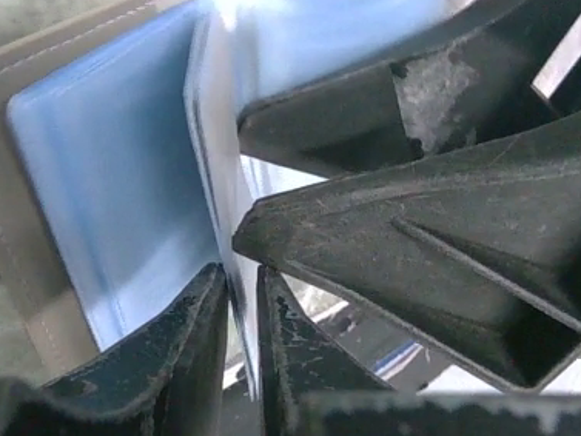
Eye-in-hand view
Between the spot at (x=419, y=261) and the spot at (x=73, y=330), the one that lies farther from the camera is the spot at (x=73, y=330).
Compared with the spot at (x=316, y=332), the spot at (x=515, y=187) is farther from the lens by 2.4 cm.
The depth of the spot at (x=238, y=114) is 17.5 cm.
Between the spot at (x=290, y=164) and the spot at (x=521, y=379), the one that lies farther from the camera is the spot at (x=290, y=164).
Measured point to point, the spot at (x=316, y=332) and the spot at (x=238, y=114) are 8.8 cm apart.
